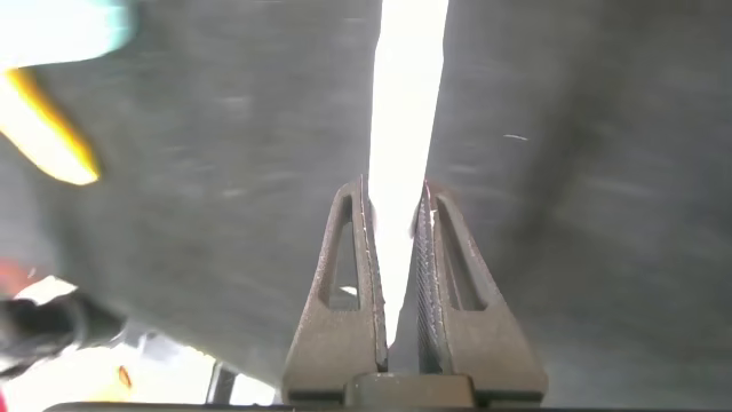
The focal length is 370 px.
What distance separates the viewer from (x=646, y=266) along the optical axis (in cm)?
19.8

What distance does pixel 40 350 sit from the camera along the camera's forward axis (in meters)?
0.459

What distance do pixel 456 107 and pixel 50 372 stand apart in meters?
0.618

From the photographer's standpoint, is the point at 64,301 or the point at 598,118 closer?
the point at 598,118

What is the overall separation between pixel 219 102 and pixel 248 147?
0.038 meters

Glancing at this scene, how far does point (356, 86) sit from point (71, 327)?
52.7 cm

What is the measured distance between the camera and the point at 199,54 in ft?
0.854

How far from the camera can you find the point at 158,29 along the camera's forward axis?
0.265m

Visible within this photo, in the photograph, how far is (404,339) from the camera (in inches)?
12.09

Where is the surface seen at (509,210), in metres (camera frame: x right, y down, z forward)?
(0.085, 0.000, 0.216)

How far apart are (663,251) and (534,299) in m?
0.073

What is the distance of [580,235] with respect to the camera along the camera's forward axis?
0.206 meters

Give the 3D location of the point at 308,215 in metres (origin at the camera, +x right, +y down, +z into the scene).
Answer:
(-0.042, 0.004, 0.284)

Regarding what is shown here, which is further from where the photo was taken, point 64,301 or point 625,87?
point 64,301

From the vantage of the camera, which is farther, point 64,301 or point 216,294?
point 64,301

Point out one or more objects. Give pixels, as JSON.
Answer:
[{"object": "white marker pen", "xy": [410, 69]}]

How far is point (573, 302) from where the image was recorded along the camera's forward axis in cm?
22.4

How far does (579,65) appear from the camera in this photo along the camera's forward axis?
173mm
